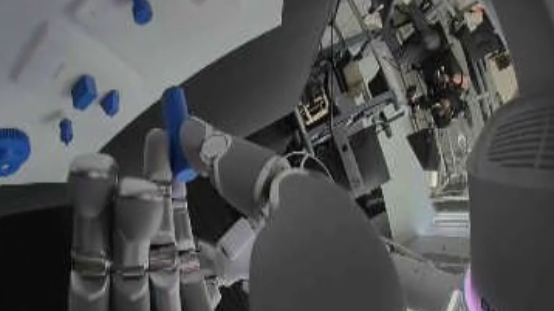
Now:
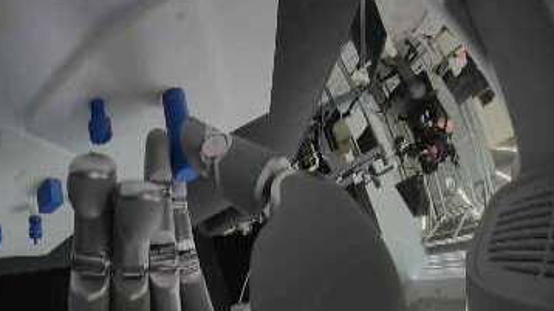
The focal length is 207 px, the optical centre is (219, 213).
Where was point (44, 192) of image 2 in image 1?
[79, 88]
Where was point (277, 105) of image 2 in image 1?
[289, 20]
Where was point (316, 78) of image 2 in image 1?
out of view
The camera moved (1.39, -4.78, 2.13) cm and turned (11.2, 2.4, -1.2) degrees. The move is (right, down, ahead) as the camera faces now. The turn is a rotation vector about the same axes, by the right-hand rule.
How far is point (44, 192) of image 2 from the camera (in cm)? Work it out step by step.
Match in image 1: (79, 88)
Lens distortion: too large to triangulate
Estimated depth ≈ 13.2 cm
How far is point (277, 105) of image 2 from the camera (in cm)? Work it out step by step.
Match in image 1: (289, 20)
Lens distortion: too large to triangulate
Estimated depth ≈ 23.0 cm
